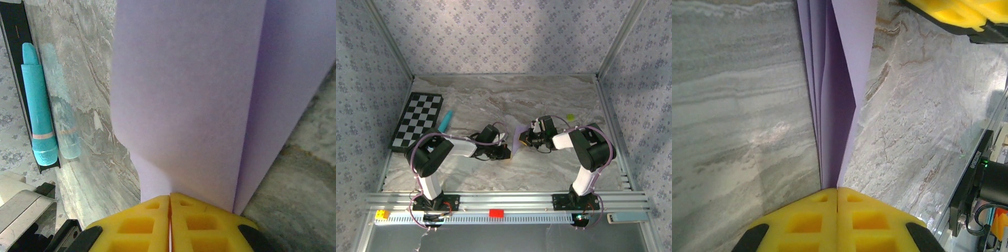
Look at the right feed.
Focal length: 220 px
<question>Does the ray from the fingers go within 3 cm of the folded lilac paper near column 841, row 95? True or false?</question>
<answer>false</answer>
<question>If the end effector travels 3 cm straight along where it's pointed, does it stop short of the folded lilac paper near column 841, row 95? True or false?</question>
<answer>false</answer>
